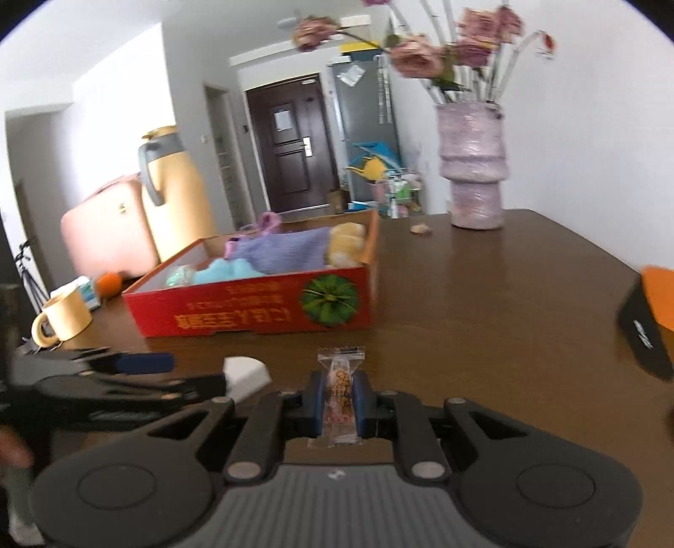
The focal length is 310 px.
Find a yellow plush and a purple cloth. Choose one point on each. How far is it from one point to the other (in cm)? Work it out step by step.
Yellow plush: at (347, 236), depth ≈ 42.2 cm
Purple cloth: at (286, 252), depth ≈ 41.1 cm
Difference in the image plane ≈ 8.5 cm
Depth difference = 42.2 - 41.1 = 1.1 cm
Total distance = √(difference in the image plane² + depth difference²) = √(8.5² + 1.1²) = 8.6 cm
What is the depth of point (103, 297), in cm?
57.5
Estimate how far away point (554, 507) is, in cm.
4.0
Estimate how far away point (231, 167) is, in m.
3.744
